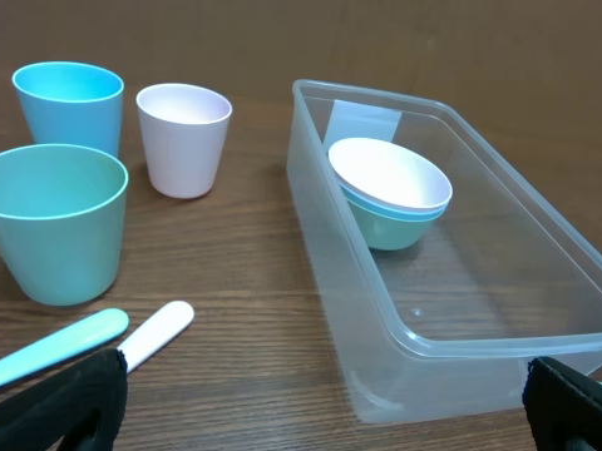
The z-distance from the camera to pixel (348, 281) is 24 cm.
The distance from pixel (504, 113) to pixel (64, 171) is 70 cm.
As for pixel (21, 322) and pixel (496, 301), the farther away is pixel (496, 301).
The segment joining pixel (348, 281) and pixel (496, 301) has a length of 19 cm.
